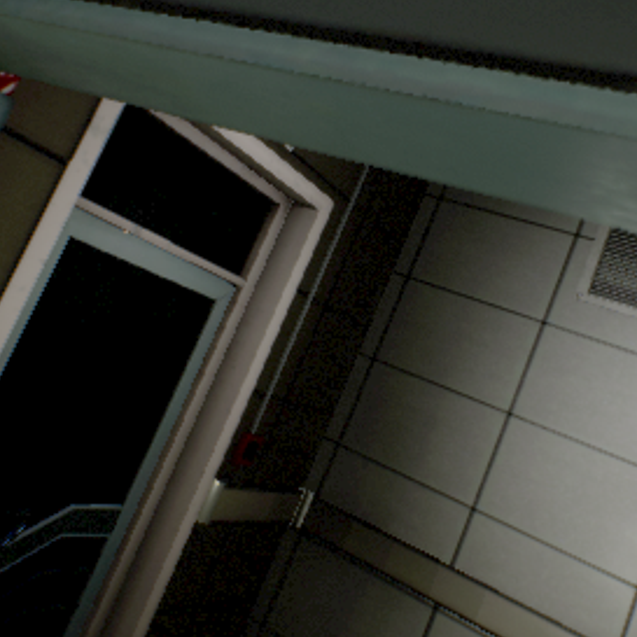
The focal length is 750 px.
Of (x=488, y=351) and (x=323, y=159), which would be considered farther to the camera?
(x=488, y=351)

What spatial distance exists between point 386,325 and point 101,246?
5.92 feet

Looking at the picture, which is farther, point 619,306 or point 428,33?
point 619,306

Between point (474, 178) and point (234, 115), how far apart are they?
30cm

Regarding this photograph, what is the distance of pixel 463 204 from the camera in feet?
13.3

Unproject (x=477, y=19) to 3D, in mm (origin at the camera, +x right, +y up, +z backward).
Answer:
(116, 217, -513)

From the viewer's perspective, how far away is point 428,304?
4007 millimetres

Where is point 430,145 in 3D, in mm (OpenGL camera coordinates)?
(102, 156, -647)

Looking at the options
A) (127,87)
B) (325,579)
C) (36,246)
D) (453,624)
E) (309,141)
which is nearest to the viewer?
(309,141)

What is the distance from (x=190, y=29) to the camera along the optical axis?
686 millimetres

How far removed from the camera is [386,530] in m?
3.83

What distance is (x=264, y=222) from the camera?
340 centimetres

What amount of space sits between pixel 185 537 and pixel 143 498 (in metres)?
0.25

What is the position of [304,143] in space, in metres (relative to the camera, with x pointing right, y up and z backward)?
(-0.01, 0.20, -0.82)

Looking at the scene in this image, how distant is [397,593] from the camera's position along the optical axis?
3721mm

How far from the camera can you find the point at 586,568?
3.32 metres

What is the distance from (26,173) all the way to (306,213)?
1.40m

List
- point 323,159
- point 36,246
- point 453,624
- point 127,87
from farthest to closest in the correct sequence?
1. point 453,624
2. point 323,159
3. point 36,246
4. point 127,87

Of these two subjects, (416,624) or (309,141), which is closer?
(309,141)

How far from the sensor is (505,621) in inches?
134

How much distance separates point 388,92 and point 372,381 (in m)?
3.54

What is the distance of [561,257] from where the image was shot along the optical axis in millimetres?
3702

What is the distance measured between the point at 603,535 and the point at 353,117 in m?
3.15
